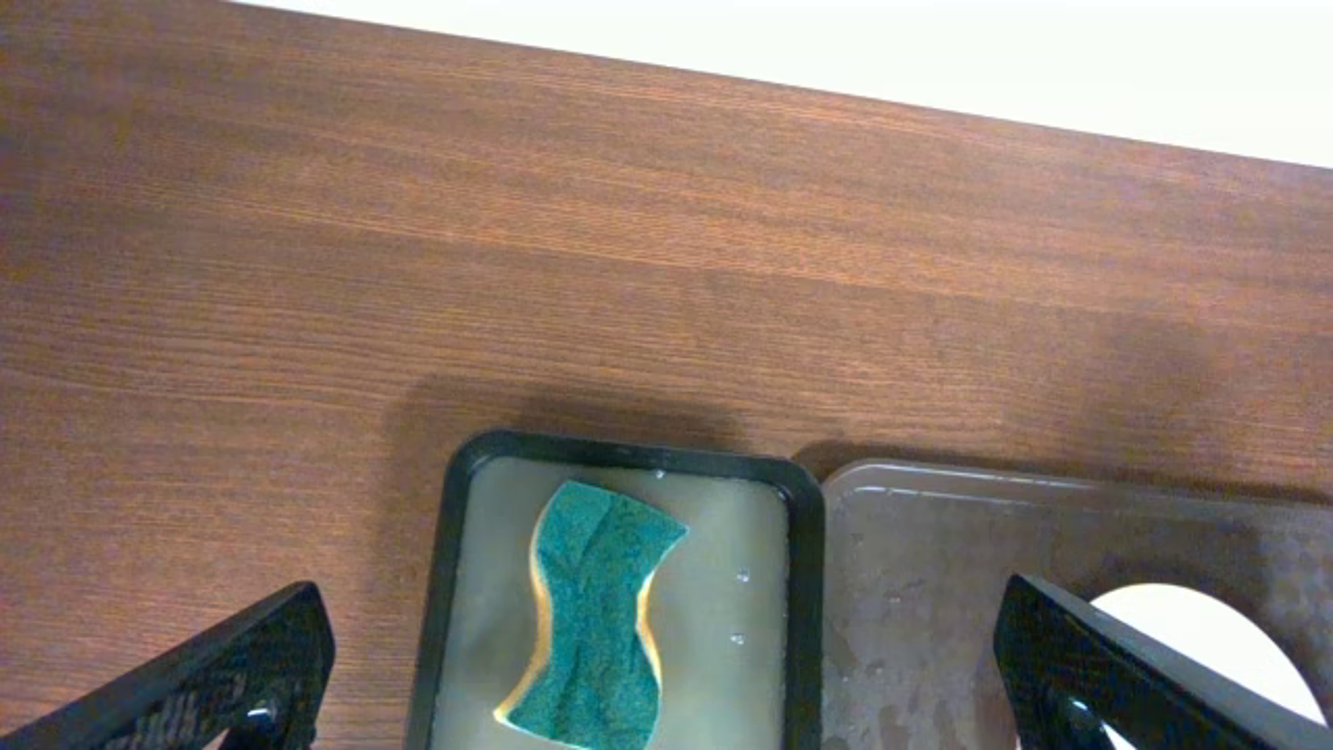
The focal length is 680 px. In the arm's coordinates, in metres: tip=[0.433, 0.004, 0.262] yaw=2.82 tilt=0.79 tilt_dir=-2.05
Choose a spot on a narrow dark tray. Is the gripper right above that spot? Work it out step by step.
Narrow dark tray: at (496, 444)
Where the gripper would land: (586, 603)
Offset right in the image ≈ -0.049 m
Offset up in the image ≈ 0.077 m
Image right, in the arm's axes = (cos(yaw), sin(yaw)) = (cos(2.82), sin(2.82)) = (-0.949, 0.316)
Image up, in the arm's axes = (-sin(yaw), cos(yaw)) = (-0.316, -0.949)
Move = offset right · image right + offset up · image up = -0.049 · (-0.949, 0.316) + 0.077 · (-0.316, -0.949) = (0.022, -0.089) m
Goal = tip + move = (0.433, 0.004) + (0.022, -0.089) = (0.455, -0.085) m
Distance to move = √(0.022² + (-0.089)²) = 0.092 m
Lined up (within 0.02 m)? 0.092 ≥ 0.02, so no
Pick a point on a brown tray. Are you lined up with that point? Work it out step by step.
Brown tray: at (938, 528)
Where the gripper would land: (586, 603)
Offset right in the image ≈ 0.202 m
Offset up in the image ≈ 0.042 m
Image right, in the arm's axes = (cos(yaw), sin(yaw)) = (cos(2.82), sin(2.82)) = (-0.949, 0.316)
Image up, in the arm's axes = (-sin(yaw), cos(yaw)) = (-0.316, -0.949)
Move = offset right · image right + offset up · image up = 0.202 · (-0.949, 0.316) + 0.042 · (-0.316, -0.949) = (-0.205, 0.024) m
Goal = tip + move = (0.433, 0.004) + (-0.205, 0.024) = (0.228, 0.028) m
Distance to move = √((-0.205)² + 0.024²) = 0.206 m
Lined up (within 0.02 m)? 0.206 ≥ 0.02, so no
